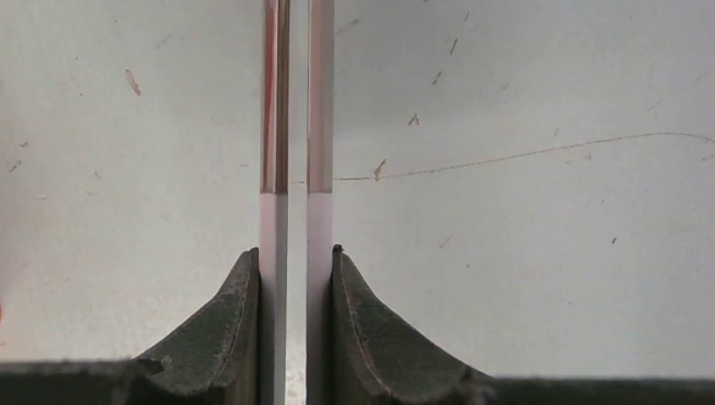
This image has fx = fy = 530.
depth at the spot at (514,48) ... 17.7 cm
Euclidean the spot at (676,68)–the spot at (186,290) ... 18.7 cm
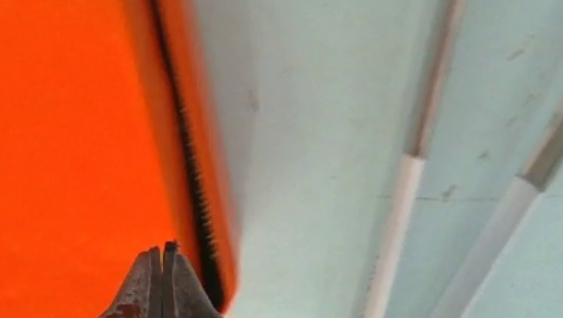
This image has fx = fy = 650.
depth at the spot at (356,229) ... 28.3 cm
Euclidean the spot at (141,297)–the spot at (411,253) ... 19.3 cm
